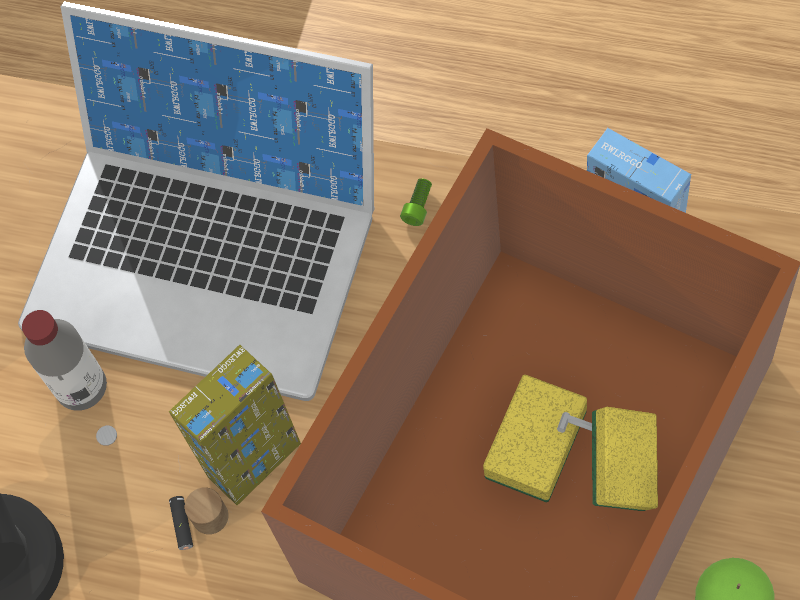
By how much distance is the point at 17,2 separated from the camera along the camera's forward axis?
2.75m

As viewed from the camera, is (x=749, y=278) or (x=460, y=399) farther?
(x=460, y=399)

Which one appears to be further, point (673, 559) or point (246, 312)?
point (246, 312)

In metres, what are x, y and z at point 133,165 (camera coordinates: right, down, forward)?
(-0.278, -0.140, 1.785)

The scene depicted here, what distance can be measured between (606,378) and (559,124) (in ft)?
3.21

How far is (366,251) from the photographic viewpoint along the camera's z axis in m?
1.73

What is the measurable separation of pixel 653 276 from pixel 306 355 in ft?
1.14

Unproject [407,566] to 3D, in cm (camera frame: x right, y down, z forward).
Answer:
(0.7, 24.8, 159.2)

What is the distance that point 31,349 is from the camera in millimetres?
1582

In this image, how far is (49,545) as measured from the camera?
159.7 cm

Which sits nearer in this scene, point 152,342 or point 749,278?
point 749,278

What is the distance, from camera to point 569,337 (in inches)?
65.85

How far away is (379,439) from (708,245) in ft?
1.17

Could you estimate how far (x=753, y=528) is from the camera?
5.188ft

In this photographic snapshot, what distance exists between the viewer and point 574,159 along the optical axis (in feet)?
8.34

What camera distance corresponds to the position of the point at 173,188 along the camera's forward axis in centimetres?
176.8

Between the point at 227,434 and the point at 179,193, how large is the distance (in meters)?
0.36
